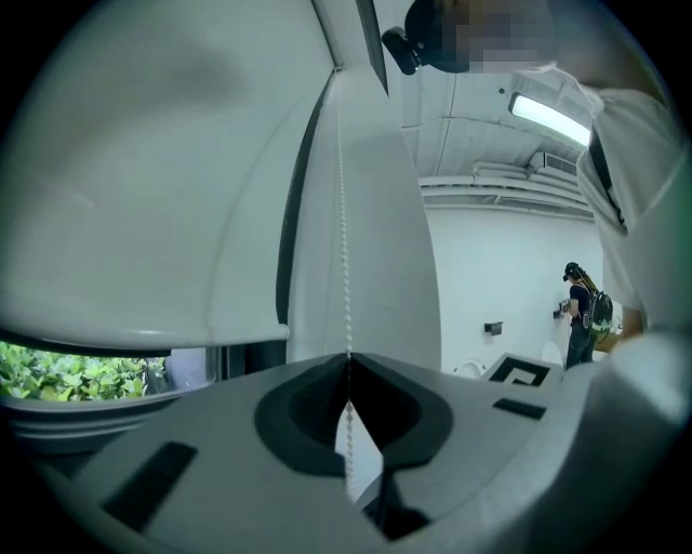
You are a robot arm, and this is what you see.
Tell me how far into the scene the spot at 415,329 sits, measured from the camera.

202 mm.

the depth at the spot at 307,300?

254 mm.

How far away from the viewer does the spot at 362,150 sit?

311 mm.

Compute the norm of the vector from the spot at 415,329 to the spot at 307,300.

166 mm.

